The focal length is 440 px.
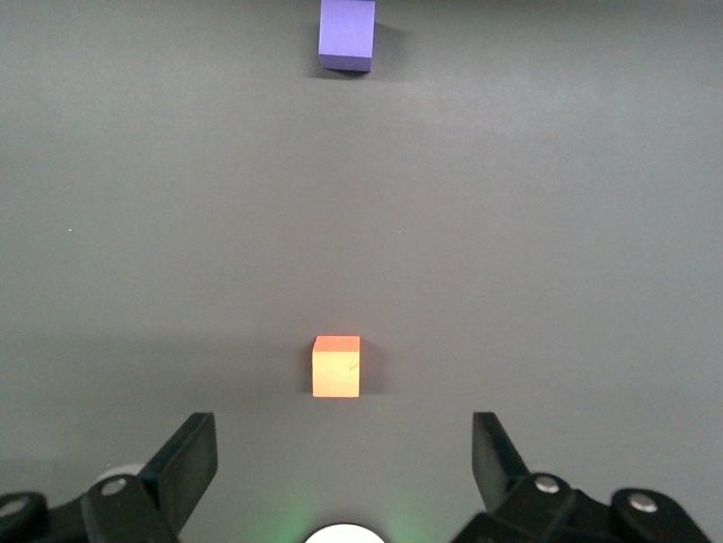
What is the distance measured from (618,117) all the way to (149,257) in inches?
25.54

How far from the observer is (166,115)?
559 millimetres

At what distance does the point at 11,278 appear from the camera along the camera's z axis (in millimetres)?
597

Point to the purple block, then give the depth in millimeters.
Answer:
(346, 34), 489 millimeters

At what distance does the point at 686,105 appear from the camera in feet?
1.839

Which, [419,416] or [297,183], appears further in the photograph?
[419,416]

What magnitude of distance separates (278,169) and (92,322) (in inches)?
13.43

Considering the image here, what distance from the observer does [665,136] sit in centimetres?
56.7

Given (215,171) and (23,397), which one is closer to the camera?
(215,171)

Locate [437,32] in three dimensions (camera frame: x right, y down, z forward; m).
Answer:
(0.092, -0.302, 0.544)

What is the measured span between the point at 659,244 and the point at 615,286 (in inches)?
3.16

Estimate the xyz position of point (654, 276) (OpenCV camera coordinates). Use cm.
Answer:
(40.2, 0.5, 60.0)

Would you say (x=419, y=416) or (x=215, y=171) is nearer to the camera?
(x=215, y=171)

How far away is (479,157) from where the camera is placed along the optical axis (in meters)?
0.571

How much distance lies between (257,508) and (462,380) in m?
0.368

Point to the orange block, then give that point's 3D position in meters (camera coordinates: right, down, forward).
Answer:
[336, 368], at (-0.036, 0.121, 0.557)

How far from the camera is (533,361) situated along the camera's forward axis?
621 millimetres

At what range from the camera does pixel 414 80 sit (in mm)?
554

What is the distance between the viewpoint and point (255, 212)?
0.582 metres
